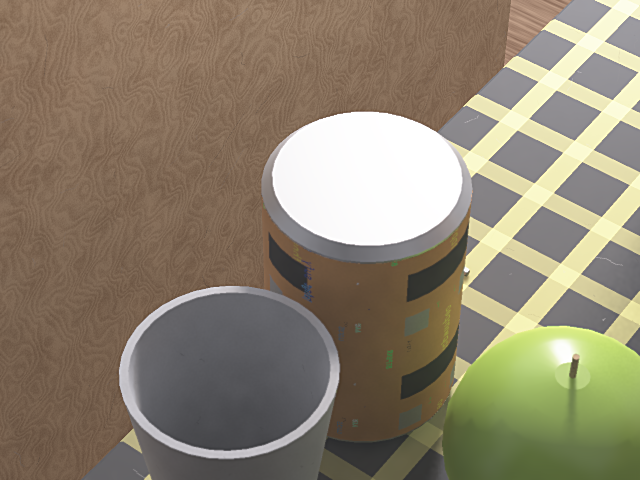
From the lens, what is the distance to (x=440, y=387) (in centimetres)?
63.6

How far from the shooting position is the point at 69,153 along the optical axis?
2.762ft

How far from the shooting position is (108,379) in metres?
0.981

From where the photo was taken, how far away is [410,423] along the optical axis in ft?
2.087

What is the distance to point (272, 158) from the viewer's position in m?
0.594

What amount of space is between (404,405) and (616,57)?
0.823 ft

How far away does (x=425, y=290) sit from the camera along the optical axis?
58.2 cm

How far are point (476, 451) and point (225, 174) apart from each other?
446 millimetres

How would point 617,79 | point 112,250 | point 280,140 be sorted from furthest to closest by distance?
1. point 280,140
2. point 112,250
3. point 617,79

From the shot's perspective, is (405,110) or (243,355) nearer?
(243,355)

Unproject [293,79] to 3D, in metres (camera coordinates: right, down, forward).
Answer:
(-0.016, -0.096, 1.001)

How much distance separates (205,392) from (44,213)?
27.1cm

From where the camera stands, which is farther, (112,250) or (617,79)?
(112,250)

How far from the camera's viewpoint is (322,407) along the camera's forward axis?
54.3 cm

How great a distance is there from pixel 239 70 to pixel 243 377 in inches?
14.61

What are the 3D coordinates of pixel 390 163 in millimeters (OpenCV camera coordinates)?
(25, -27, 589)

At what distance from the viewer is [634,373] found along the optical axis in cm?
57.2
